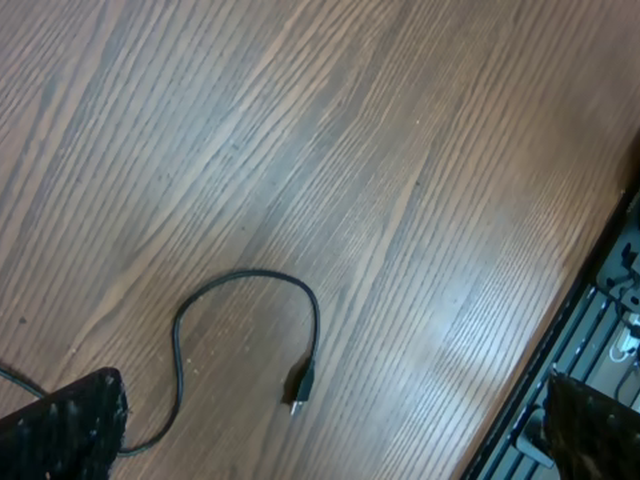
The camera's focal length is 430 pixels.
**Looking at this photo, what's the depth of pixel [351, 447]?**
about 39.6 centimetres

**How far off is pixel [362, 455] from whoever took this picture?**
about 39.8 centimetres

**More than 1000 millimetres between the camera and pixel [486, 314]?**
no

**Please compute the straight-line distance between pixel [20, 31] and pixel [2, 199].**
about 12.7 centimetres

